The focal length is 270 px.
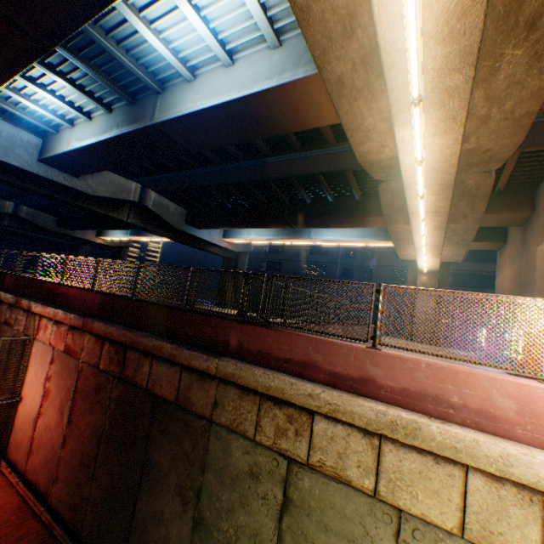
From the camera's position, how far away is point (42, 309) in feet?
36.1

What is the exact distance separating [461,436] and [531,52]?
22.6ft

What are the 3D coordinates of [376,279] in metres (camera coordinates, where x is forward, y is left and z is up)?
(36.34, -14.03, -0.97)

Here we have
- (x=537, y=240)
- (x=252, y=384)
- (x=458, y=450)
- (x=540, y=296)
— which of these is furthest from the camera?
(x=537, y=240)

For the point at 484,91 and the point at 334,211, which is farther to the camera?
the point at 334,211

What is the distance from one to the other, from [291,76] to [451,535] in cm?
1023

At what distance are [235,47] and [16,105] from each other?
41.6 feet

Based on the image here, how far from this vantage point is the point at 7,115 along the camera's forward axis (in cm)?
1432

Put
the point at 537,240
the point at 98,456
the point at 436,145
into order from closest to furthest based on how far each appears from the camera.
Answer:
the point at 436,145 < the point at 98,456 < the point at 537,240

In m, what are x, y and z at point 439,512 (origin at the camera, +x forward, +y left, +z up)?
(4.07, -2.50, -3.59)

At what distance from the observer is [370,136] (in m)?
8.09

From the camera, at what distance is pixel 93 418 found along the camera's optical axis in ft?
28.1

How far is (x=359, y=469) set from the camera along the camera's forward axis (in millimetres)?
4680

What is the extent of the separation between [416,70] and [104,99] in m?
12.9

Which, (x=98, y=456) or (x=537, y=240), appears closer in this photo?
(x=98, y=456)

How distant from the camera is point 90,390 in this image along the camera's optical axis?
29.1ft

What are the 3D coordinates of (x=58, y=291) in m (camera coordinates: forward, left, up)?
(11.40, 8.96, -0.80)

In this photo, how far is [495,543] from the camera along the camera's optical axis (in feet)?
12.2

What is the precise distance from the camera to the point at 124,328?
834 cm

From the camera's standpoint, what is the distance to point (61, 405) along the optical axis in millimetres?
9531

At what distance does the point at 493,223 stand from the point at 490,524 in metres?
15.9

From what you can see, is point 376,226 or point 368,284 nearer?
point 368,284

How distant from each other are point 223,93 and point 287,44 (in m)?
2.37
